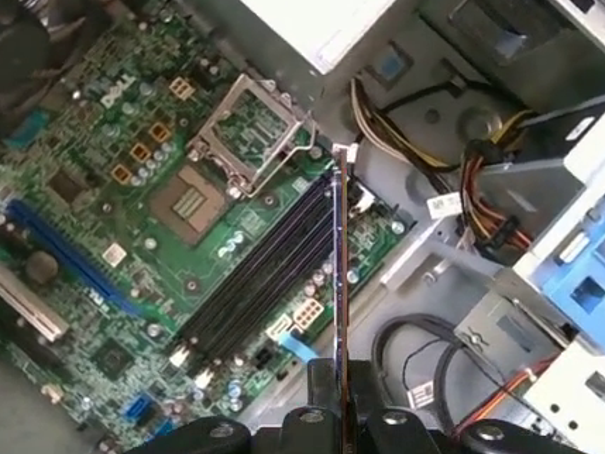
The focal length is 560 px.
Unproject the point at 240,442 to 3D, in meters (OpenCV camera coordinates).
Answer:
(-0.012, 0.040, 0.105)

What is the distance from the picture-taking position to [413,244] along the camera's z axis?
370 mm

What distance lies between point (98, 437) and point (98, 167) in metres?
0.17

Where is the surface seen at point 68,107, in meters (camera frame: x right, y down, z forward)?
(-0.151, -0.077, 0.356)

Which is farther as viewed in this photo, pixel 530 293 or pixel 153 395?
pixel 153 395

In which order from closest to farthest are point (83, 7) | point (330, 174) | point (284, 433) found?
point (284, 433), point (83, 7), point (330, 174)

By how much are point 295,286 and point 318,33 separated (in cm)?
18.4

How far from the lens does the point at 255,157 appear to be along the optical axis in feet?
1.18

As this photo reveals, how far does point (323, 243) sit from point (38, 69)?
7.49 inches

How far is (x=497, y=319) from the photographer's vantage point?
323 mm

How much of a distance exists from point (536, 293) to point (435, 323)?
153mm

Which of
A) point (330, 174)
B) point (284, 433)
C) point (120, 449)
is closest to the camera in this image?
point (284, 433)

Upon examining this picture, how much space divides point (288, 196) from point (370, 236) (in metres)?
0.06

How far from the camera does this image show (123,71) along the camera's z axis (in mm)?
356

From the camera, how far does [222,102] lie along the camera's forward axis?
13.35 inches

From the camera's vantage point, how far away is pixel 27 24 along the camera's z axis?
0.819ft

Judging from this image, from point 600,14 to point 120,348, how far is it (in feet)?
1.06

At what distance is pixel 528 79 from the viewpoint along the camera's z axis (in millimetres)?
309

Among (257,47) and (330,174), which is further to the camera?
(330,174)

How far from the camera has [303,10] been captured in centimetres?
21.4

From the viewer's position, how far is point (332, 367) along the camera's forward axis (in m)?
0.16

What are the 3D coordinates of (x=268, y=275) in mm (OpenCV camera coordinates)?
(-22, 31, 358)

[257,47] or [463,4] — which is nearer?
[463,4]
